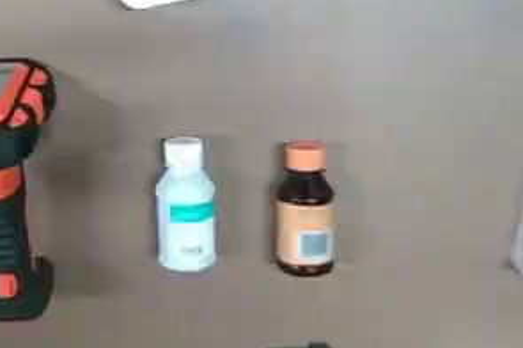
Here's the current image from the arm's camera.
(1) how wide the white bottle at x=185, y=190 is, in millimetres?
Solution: ~42 mm
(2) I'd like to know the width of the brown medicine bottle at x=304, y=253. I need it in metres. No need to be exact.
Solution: ~0.04 m
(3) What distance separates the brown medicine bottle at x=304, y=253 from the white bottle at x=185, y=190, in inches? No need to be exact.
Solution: ~4 in
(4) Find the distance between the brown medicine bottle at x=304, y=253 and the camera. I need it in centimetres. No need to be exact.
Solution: ~52 cm
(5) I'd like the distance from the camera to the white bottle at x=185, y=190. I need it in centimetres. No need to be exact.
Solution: ~52 cm
